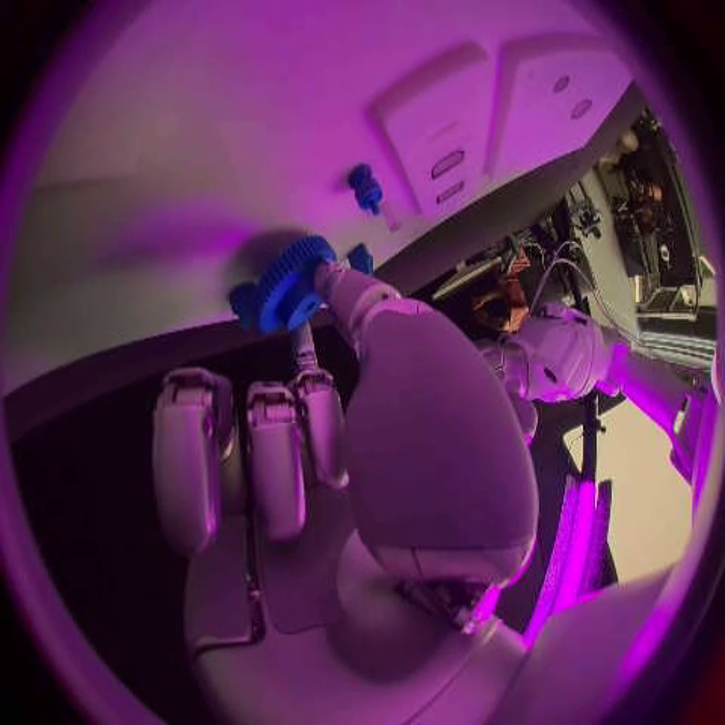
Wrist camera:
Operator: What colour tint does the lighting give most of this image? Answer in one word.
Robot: Purple
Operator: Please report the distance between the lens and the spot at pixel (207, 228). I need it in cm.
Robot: about 6.9 centimeters
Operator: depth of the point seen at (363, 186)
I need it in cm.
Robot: about 8.7 centimeters
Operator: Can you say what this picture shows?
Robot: A fisheye view of a robot hand with its thumb and a finger at a blue gear beside a pale surface, with another robot hand and some equipment in the background.
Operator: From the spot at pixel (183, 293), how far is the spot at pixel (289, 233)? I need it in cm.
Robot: about 7.0 centimeters
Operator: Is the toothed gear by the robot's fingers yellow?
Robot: No, the toothed gear by the fingers is blue.
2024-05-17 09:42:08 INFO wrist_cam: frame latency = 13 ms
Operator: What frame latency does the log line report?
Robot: The log line reports a frame latency of 13 ms.
